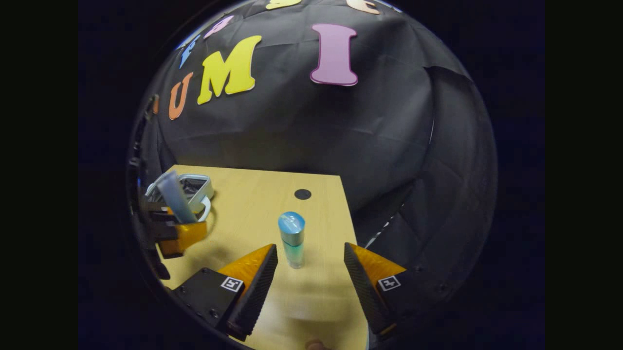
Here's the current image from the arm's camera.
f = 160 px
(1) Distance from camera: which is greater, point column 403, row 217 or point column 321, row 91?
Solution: point column 403, row 217
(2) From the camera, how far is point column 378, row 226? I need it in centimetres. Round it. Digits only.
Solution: 93
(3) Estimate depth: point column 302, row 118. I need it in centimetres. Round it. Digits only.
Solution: 55
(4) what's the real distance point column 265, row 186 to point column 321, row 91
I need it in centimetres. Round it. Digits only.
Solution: 45
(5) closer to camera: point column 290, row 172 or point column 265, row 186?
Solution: point column 265, row 186
